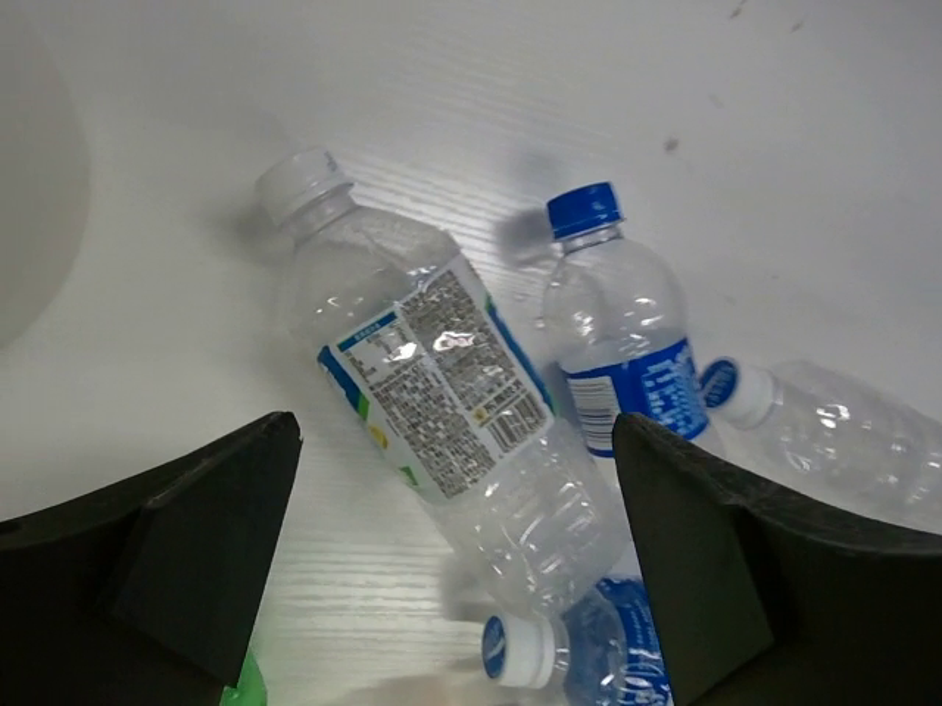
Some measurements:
### Which way should the end effector shift to line up with the blue label located at x=655, y=386, left or right?
right

### Which way should the end effector shift to line up with the blue-labelled bottle located at x=613, y=300, left or right?
right

### What is the depth gap between the gripper fingertips and the blue label located at x=655, y=386, along the approach direction only in inches? Just the number.
2.2

### How far forward, along the gripper's axis, is the blue-labelled bottle located at x=613, y=300 from the tips of the jaws in inches? Just the number.
3.4

